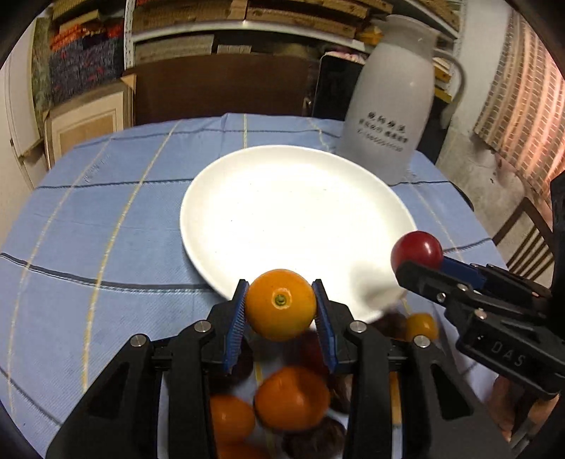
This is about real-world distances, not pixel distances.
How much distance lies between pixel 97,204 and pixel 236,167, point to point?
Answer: Approx. 21.2 cm.
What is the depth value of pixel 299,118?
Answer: Approx. 48.0 cm.
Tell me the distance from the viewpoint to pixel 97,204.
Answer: Approx. 22.6 cm.
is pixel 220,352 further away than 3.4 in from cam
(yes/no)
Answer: No.
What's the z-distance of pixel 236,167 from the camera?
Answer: Approx. 26.7 cm.
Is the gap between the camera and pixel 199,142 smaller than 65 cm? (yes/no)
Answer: Yes.
